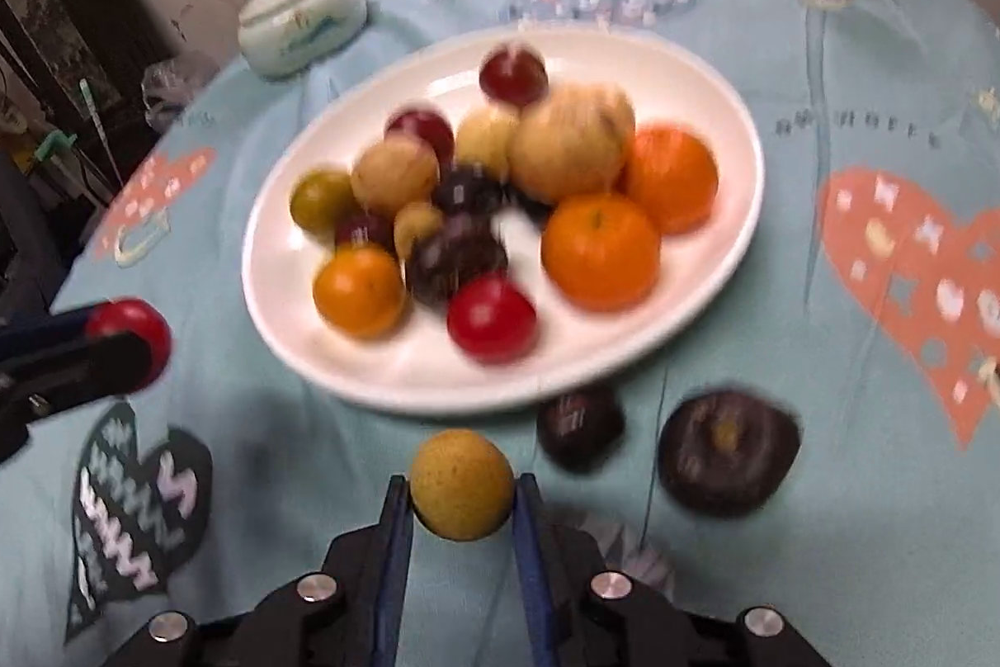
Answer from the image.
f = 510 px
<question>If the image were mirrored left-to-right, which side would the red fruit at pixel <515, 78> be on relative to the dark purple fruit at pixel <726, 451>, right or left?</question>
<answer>right</answer>
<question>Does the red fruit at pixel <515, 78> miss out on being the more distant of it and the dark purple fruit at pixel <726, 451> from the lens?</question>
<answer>no</answer>
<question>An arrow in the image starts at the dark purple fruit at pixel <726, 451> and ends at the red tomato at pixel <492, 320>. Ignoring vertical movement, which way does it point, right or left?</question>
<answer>left</answer>
